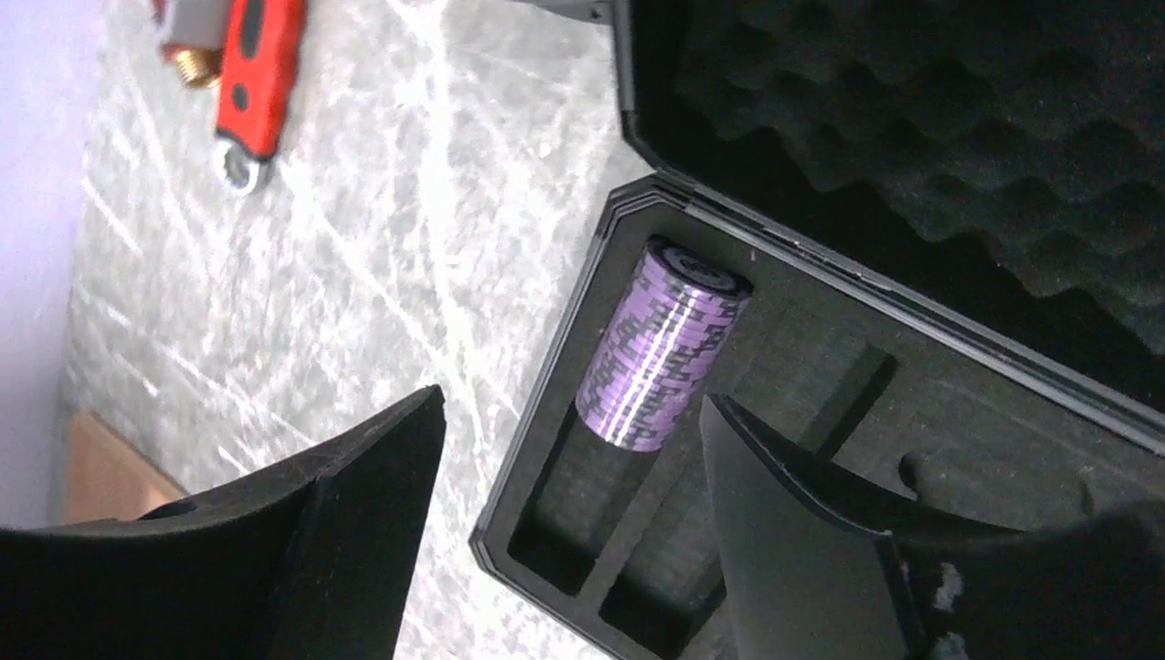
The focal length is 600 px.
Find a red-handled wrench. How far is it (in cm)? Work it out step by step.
Position in the image: (253, 129)
Endpoints: (220, 89), (287, 99)
Size in pixels = sqrt((287 - 220)^2 + (99 - 89)^2) = 68 px
Physical size ≈ 3.5 cm
Distance from the camera = focal length * physical size / size in pixels = 600 * 3.5 / 68 = 30.9 cm
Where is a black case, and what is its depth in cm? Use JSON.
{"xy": [838, 326], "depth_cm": 19.1}
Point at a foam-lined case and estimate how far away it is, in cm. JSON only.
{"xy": [969, 378], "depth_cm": 18.1}
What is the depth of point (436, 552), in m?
0.384
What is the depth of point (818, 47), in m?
0.146
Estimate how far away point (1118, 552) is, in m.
0.035
